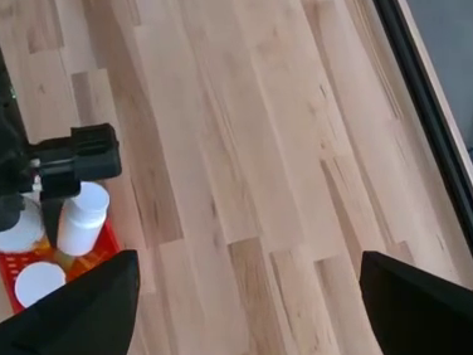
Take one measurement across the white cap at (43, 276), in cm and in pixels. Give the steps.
True size ≈ 4.6 cm
Edge pixels: (15, 293), (59, 267)
Size in the image = √((59 - 15)² + (293 - 267)²) = 51 px
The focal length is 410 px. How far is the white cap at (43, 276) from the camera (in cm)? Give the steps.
Distance from the camera = focal length × true size / size in the image = 410 × 4.6 / 51 = 37.0 cm
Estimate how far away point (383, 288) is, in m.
0.10
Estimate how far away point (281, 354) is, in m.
0.44
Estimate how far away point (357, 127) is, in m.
0.50
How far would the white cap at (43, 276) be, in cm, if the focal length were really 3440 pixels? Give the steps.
Distance from the camera = focal length × true size / size in the image = 3440 × 4.6 / 51 = 310.3 cm
